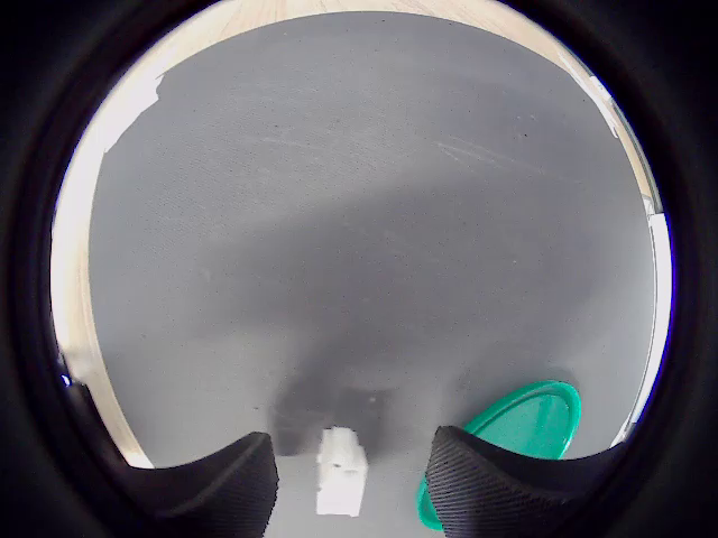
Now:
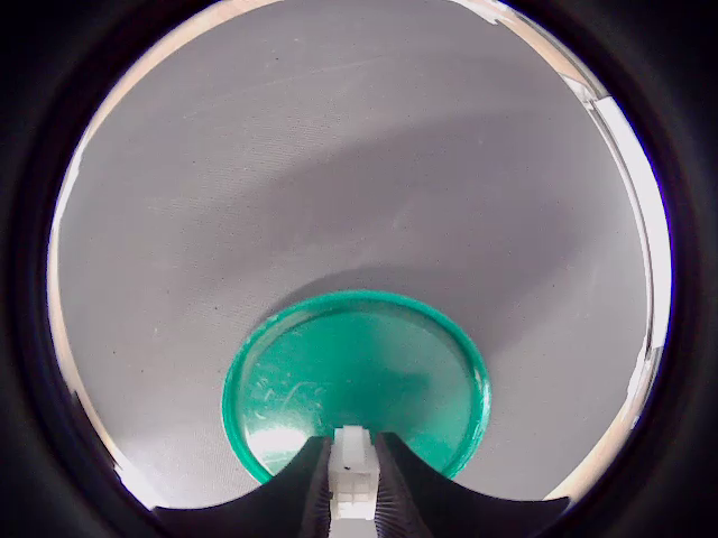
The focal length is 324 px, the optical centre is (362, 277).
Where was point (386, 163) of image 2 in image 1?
[582, 290]
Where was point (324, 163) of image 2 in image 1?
[558, 281]
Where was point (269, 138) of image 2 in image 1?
[531, 239]
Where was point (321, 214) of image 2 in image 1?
[550, 323]
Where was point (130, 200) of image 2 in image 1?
[349, 221]
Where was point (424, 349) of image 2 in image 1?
[560, 416]
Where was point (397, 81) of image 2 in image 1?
[591, 214]
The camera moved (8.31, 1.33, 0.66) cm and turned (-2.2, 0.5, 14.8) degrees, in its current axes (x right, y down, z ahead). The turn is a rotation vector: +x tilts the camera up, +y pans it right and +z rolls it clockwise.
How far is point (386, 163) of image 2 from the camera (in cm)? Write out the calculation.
Match in image 1: (582, 290)
Lens distortion: too large to triangulate
Depth ≈ 9.3 cm
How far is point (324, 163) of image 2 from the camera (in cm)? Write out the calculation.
Match in image 1: (558, 281)
Lens distortion: too large to triangulate
Depth ≈ 9.1 cm
